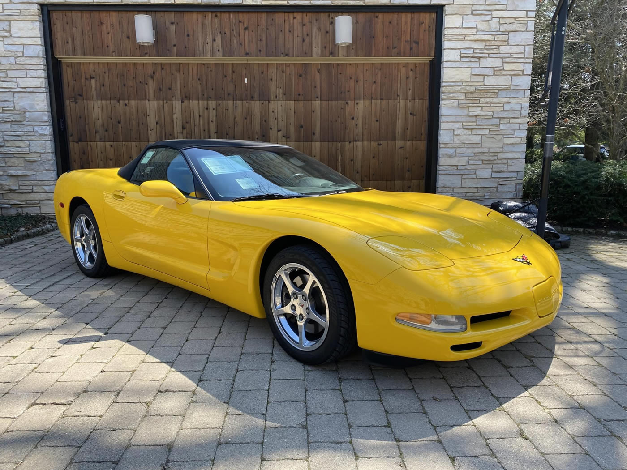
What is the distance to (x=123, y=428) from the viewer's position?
2160 millimetres

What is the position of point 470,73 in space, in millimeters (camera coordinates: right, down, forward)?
(2553, -2641, 7602)

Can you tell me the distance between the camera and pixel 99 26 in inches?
293

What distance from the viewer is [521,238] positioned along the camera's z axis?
9.88ft

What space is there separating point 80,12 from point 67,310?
582 centimetres

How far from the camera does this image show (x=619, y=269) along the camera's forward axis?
200 inches

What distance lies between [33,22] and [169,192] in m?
6.02

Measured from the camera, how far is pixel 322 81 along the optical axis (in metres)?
7.70

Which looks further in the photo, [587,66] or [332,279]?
[587,66]

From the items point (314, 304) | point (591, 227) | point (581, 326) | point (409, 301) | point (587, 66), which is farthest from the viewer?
point (587, 66)

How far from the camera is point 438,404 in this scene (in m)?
2.40

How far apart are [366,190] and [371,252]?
1.66 m

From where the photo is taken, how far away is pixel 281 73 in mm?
7656

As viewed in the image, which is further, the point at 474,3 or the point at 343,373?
the point at 474,3

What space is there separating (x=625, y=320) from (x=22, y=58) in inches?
343

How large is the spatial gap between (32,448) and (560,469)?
2214mm

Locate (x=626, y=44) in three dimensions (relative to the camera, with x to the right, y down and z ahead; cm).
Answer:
(642, -390, 955)

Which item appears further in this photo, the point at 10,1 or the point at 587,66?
the point at 587,66

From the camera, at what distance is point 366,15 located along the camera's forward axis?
24.6 feet

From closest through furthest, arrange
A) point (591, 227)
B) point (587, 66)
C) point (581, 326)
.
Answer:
point (581, 326) < point (591, 227) < point (587, 66)

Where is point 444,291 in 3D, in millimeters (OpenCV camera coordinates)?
(646, 278, 2307)

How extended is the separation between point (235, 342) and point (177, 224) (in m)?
0.97

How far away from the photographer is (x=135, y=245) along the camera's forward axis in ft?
12.6
